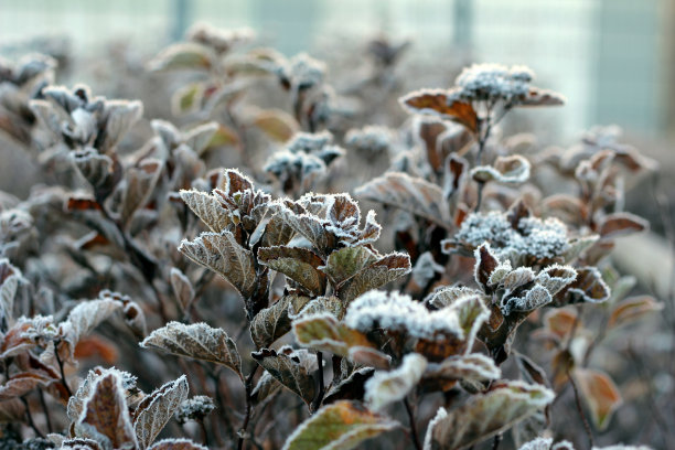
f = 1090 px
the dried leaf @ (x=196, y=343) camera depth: 0.481 metres
